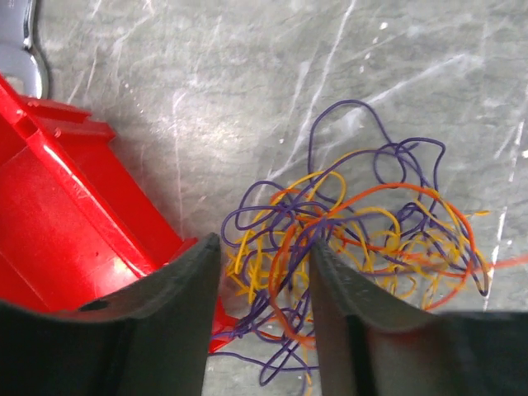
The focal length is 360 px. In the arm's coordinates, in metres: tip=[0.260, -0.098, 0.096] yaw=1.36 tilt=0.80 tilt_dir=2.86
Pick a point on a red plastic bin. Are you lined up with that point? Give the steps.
Red plastic bin: at (51, 231)
Spot straight below the gripper: (261, 216)
Gap right in the picture: about -0.135 m
Gap up in the picture: about -0.010 m
Picture right, in the arm's axes = (cos(yaw), sin(yaw)) = (cos(1.36), sin(1.36)) = (0.209, 0.978)
Picture up, in the arm's axes = (-sin(yaw), cos(yaw)) = (-0.978, 0.209)
Move = gap right * picture right + gap up * picture up = -0.135 * (0.209, 0.978) + (-0.010) * (-0.978, 0.209) = (-0.018, -0.134) m
New position = tip + move = (0.260, -0.098) + (-0.018, -0.134) = (0.242, -0.232) m
Length of the move = sqrt((-0.018)^2 + (-0.134)^2) = 0.135 m
Lined up (within 0.02 m)? 0.135 >= 0.02, so no
